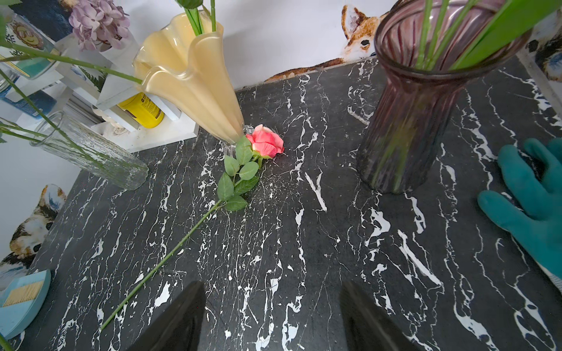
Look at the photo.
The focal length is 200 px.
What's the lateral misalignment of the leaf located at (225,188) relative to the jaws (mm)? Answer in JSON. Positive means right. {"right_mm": -102}
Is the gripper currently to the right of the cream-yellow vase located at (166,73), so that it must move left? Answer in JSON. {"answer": true}
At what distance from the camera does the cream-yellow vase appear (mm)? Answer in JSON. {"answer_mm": 248}
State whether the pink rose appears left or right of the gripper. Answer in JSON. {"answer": "left"}
